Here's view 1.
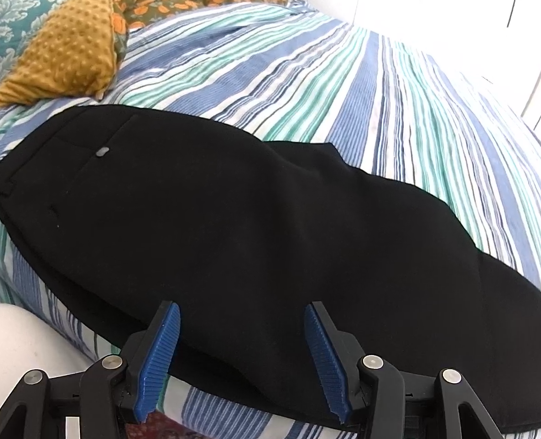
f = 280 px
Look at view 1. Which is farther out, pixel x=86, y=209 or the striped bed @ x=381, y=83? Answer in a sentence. Of pixel x=86, y=209 and the striped bed @ x=381, y=83, the one sitting further away is the striped bed @ x=381, y=83.
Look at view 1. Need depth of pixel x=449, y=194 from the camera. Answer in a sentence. The picture puts pixel x=449, y=194 at a depth of 33.0 cm.
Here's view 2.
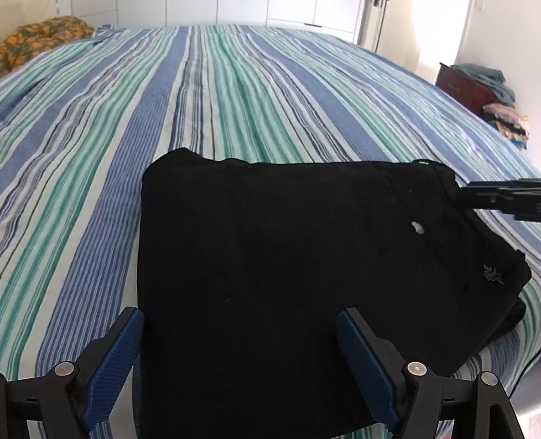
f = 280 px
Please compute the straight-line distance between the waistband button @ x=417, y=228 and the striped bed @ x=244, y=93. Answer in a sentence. The distance of the waistband button @ x=417, y=228 from the striped bed @ x=244, y=93 is about 37.8 cm.
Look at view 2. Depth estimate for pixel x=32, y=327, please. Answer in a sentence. The camera sees pixel x=32, y=327 at a depth of 12.8 cm.
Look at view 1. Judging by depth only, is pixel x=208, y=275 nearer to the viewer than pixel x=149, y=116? Yes
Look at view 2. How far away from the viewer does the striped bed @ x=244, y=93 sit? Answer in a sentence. Relative to the camera, the striped bed @ x=244, y=93 sits at a depth of 45.9 cm.
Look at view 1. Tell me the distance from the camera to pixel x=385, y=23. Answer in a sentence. From where the picture was taken, pixel x=385, y=23 is about 161.0 cm away.
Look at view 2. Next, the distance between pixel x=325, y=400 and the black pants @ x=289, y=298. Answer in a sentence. The real-world distance between pixel x=325, y=400 and the black pants @ x=289, y=298 is approximately 5.8 cm.
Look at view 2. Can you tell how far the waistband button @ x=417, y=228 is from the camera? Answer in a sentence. Along the camera's viewing axis, the waistband button @ x=417, y=228 is 20.5 cm out.
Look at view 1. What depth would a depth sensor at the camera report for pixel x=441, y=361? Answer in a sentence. Measured from the camera, pixel x=441, y=361 is 15.0 cm away.
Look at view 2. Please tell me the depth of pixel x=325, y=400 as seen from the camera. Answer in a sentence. The distance from the camera to pixel x=325, y=400 comes out to 10.8 cm.
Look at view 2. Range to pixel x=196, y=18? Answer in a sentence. The camera is separated from pixel x=196, y=18 by 168.2 cm.
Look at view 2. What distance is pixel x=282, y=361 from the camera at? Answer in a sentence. The camera sees pixel x=282, y=361 at a depth of 11.9 cm.
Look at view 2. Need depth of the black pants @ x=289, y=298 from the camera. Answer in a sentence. The camera sees the black pants @ x=289, y=298 at a depth of 14.7 cm.
